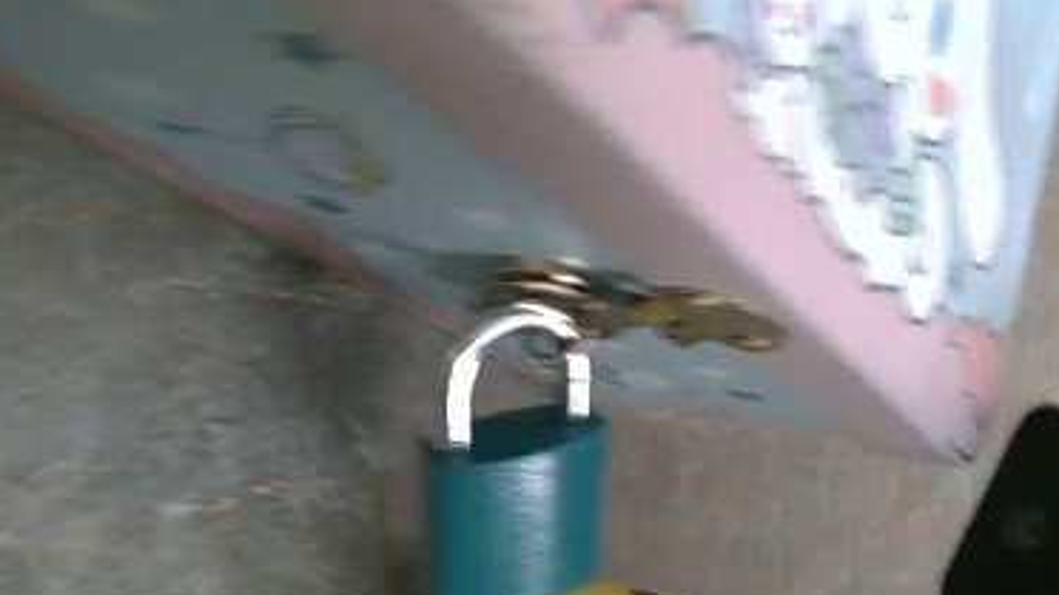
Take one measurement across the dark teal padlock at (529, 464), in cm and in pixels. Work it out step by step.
Physical size ≈ 2.3 cm
Endpoints: (425, 464), (602, 464)
Size in the image = 602 − 425 = 177 px
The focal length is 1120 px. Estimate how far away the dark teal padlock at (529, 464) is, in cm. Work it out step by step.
Distance = focal length × physical size / size in the image = 1120 × 2.3 / 177 = 14.6 cm
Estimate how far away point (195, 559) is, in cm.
15.7
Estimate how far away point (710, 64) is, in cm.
9.3
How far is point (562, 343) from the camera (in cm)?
13.8
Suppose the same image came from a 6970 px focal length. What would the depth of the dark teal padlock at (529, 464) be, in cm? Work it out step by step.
Distance = focal length × physical size / size in the image = 6970 × 2.3 / 177 = 90.6 cm
